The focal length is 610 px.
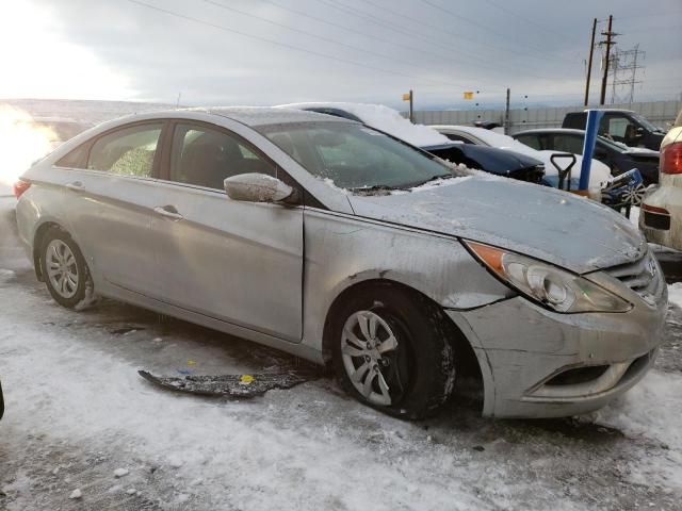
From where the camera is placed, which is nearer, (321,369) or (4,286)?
(321,369)

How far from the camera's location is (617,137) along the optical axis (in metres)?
13.6

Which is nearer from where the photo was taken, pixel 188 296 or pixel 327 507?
pixel 327 507

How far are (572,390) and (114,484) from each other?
196 centimetres

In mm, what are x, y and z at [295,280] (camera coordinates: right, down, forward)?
(-233, 129, 3137)

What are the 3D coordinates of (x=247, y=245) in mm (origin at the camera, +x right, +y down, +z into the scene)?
(-504, -55, 3297)

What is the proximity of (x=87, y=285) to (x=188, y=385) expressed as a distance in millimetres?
1569

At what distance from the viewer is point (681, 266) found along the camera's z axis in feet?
19.5

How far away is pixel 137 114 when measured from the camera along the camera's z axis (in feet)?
13.9

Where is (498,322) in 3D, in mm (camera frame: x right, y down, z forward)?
(662, 280, 2566)

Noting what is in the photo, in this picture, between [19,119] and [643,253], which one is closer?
[643,253]

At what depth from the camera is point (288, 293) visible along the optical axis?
3.18 meters

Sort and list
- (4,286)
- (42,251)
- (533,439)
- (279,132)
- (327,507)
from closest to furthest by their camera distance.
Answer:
(327,507) → (533,439) → (279,132) → (42,251) → (4,286)

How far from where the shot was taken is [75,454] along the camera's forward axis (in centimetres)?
273

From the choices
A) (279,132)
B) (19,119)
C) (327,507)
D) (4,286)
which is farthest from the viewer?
(19,119)

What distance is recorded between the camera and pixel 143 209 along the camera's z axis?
3.82 m

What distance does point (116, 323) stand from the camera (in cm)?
448

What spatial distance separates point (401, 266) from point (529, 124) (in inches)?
1419

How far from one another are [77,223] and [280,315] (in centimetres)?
194

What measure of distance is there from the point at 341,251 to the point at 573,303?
42.4 inches

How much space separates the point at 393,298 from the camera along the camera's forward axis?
280 cm

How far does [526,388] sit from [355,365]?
868mm

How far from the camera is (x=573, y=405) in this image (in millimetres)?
2621
